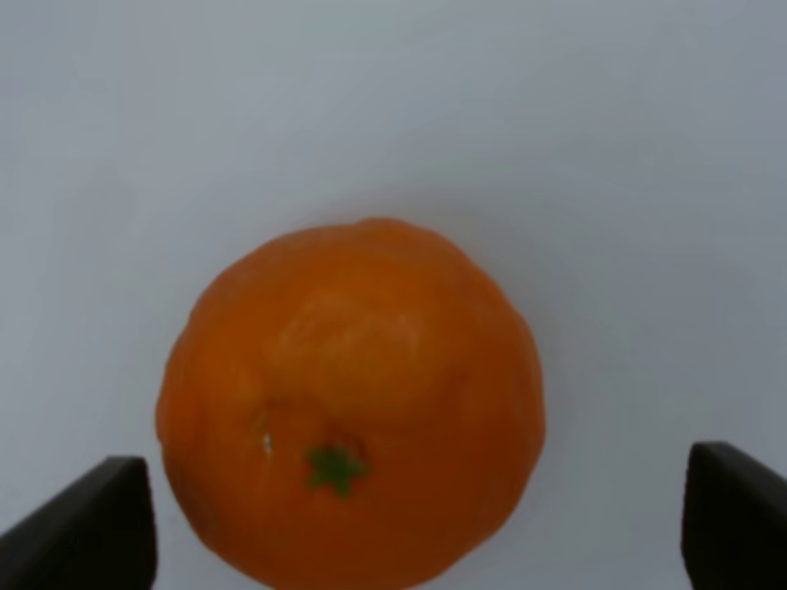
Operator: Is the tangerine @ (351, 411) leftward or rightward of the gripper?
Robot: Left.
